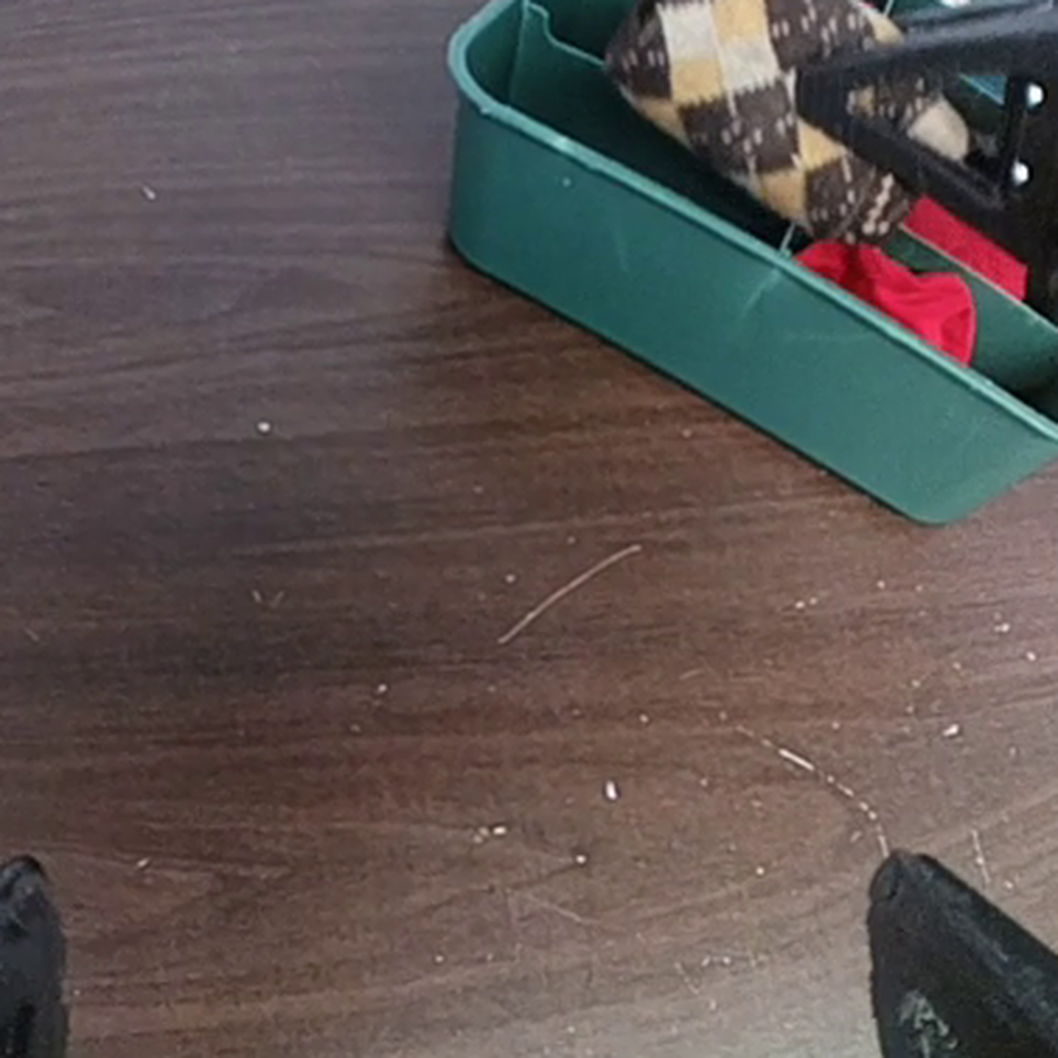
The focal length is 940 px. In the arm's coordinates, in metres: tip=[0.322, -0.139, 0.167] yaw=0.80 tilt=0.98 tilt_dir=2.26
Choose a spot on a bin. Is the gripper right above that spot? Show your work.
Bin: pixel (745, 343)
Going straight down, the gripper lands at: (379, 936)
Error right in the image ≈ 0.105 m
Error up in the image ≈ 0.170 m
Image right, in the arm's axes = (cos(yaw), sin(yaw)) = (cos(0.80), sin(0.80)) = (0.697, 0.717)
Image up, in the arm's axes = (-sin(yaw), cos(yaw)) = (-0.717, 0.697)
Move = error right * image right + error up * image up = 0.105 * (0.697, 0.717) + 0.170 * (-0.717, 0.697) = (-0.049, 0.194) m
Goal = tip + move = (0.322, -0.139) + (-0.049, 0.194) = (0.273, 0.055) m
Distance to move = sqrt((-0.049)^2 + 0.194^2) = 0.200 m
Lined up (within 0.02 m)? 0.200 >= 0.02, so no
